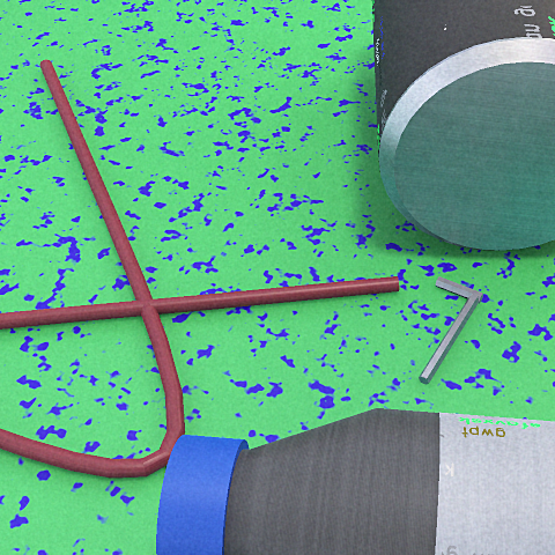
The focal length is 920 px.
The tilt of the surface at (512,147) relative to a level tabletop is 90°.
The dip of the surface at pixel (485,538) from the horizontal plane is 29°.
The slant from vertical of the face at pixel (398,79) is 30°.
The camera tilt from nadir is 44°.
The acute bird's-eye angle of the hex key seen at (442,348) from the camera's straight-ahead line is 35°.
